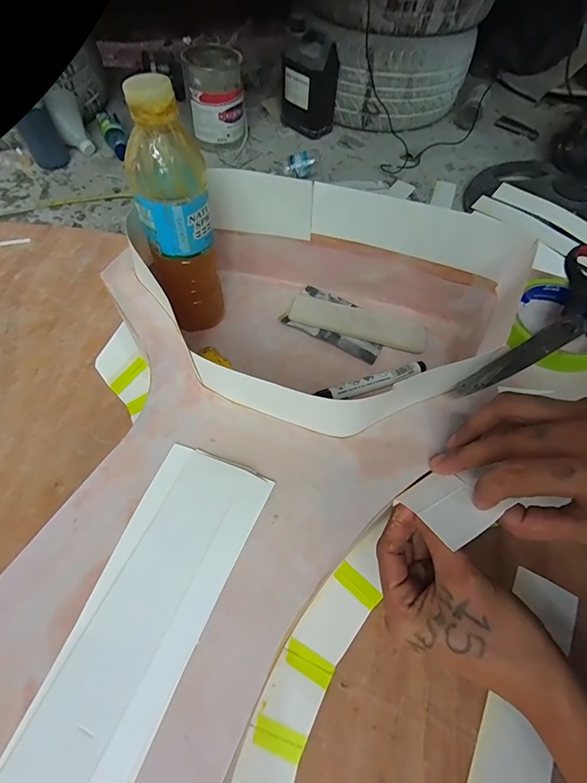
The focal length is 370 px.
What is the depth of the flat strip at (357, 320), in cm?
41.7
